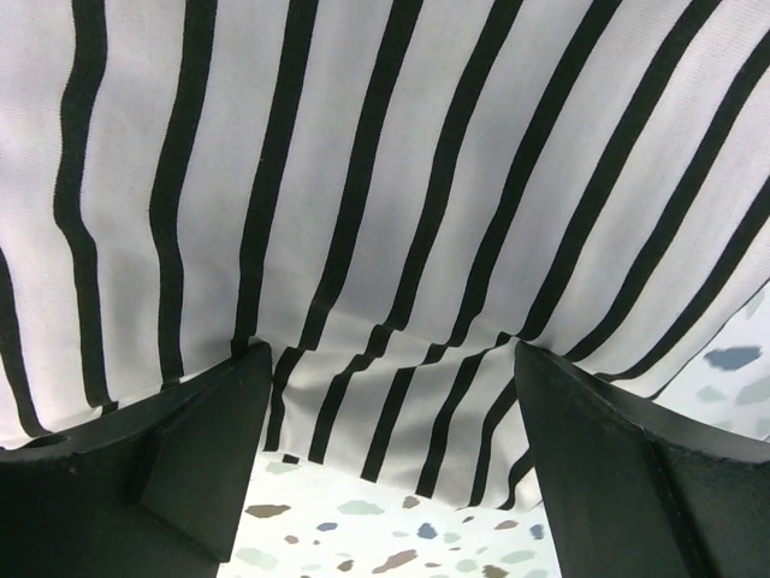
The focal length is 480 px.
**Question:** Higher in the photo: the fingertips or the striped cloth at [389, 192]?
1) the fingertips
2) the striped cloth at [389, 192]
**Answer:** 2) the striped cloth at [389, 192]

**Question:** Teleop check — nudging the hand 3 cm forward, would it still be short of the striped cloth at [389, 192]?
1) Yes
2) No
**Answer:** 2) No

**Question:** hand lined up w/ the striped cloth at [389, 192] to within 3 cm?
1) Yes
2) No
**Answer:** 2) No

